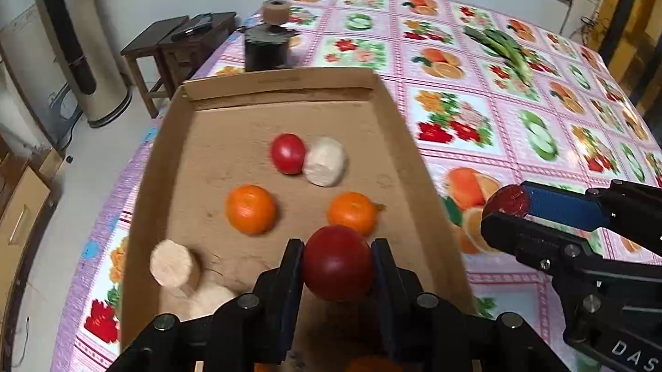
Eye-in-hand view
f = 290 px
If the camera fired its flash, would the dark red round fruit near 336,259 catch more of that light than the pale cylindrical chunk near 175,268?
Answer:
yes
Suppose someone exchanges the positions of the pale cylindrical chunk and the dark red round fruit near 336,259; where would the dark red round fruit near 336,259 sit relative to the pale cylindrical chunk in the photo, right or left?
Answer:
left
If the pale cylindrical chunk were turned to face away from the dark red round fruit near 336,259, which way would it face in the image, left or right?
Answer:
left
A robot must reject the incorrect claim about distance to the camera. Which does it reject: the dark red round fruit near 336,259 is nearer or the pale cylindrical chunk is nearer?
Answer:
the pale cylindrical chunk is nearer
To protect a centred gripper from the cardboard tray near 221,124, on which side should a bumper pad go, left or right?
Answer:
left
